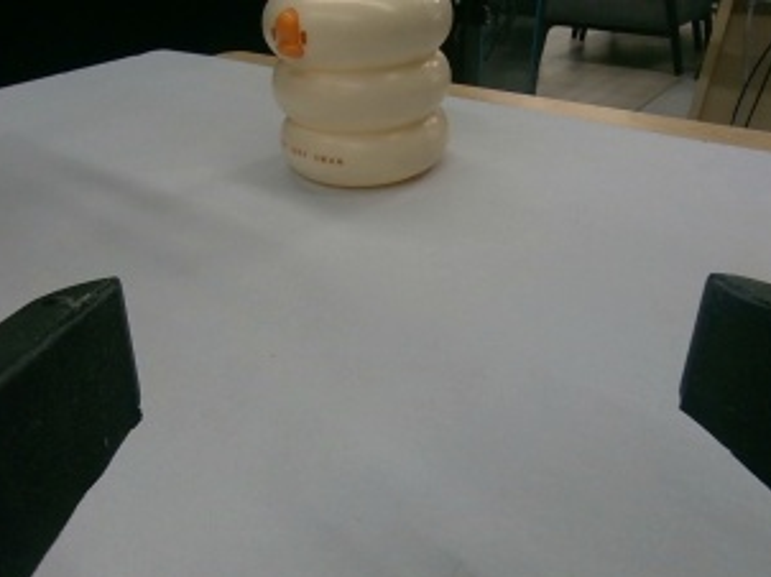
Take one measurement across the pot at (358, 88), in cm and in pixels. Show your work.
True span ≈ 9.4 cm
Edge pixels: (274, 94), (445, 94)
Span in pixels = 445 − 274 = 171 px
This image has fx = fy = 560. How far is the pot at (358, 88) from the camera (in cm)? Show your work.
Depth = focal length × true span / span in pixels = 560 × 9.4 / 171 = 30.8 cm
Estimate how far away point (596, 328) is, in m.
0.211
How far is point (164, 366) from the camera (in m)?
0.208
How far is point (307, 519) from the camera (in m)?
0.153
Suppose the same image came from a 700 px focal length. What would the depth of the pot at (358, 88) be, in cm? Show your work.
Depth = focal length × true span / span in pixels = 700 × 9.4 / 171 = 38.5 cm
